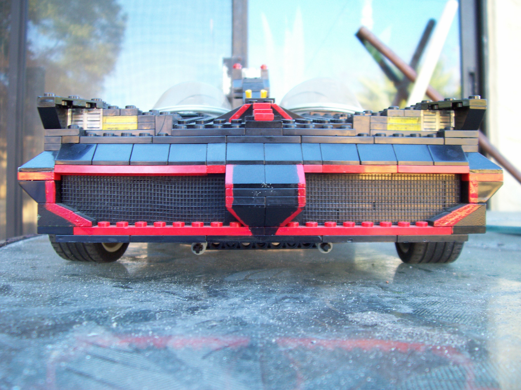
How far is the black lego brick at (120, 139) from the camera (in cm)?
22.6
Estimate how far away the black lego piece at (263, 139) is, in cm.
22.8
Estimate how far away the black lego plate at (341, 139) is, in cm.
22.9
